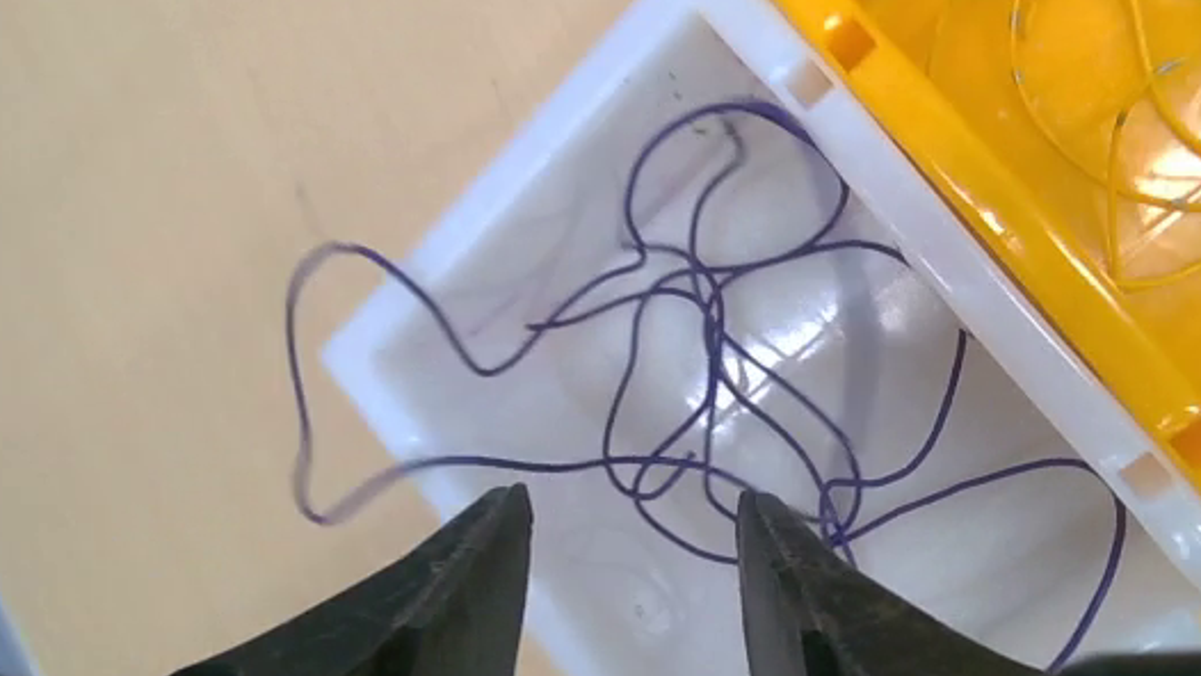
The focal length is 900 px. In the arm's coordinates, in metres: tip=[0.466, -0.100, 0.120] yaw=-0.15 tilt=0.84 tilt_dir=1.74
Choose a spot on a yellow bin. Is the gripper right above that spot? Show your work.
Yellow bin: at (1124, 51)
Spot straight below the gripper: (765, 430)
Offset right in the picture ≈ 0.085 m
Offset up in the picture ≈ 0.092 m
Picture right, in the arm's axes = (cos(yaw), sin(yaw)) = (cos(-0.15), sin(-0.15)) = (0.989, -0.149)
Picture up, in the arm's axes = (-sin(yaw), cos(yaw)) = (0.149, 0.989)
Move = offset right * picture right + offset up * picture up = 0.085 * (0.989, -0.149) + 0.092 * (0.149, 0.989) = (0.098, 0.078) m
New position = tip + move = (0.466, -0.100) + (0.098, 0.078) = (0.564, -0.022) m
Distance to move = sqrt(0.098^2 + 0.078^2) = 0.125 m
Lined up (within 0.02 m)? 0.125 >= 0.02, so no
